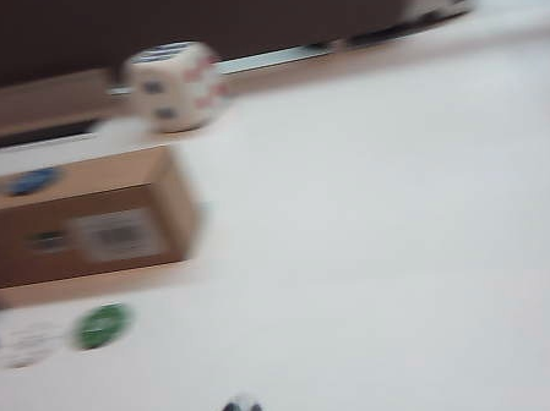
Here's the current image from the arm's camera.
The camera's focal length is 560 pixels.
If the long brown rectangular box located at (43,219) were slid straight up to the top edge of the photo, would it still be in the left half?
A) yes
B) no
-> A)
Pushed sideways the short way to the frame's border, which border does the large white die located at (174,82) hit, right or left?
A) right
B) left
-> B)
